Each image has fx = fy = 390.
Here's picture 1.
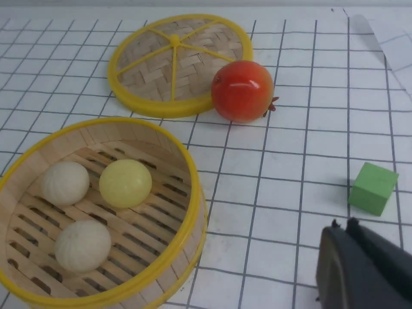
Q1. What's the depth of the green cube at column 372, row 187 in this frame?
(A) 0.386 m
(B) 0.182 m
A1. A

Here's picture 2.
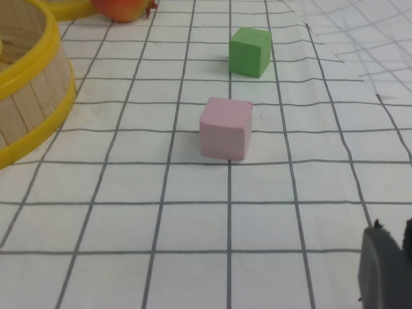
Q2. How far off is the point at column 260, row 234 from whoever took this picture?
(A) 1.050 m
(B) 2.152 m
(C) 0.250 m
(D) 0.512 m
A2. C

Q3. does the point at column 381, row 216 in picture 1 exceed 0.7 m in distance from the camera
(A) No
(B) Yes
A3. A

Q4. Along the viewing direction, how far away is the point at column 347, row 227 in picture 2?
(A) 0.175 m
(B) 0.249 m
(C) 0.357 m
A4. B

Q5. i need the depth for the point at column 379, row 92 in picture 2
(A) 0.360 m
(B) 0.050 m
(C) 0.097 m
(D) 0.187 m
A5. A

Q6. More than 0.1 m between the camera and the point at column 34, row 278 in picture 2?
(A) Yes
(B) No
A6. A

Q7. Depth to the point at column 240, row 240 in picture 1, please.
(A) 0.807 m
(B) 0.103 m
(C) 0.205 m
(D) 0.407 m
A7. D

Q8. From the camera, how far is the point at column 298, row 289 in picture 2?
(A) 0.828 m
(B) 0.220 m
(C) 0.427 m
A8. B

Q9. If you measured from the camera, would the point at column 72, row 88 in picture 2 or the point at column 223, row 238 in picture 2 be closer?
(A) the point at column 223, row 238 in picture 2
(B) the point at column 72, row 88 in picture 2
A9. A

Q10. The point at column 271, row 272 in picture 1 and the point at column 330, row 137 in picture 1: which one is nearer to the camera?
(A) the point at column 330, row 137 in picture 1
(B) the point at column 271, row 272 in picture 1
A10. B

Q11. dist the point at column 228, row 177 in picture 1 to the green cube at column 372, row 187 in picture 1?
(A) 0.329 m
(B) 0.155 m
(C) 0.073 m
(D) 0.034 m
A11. B

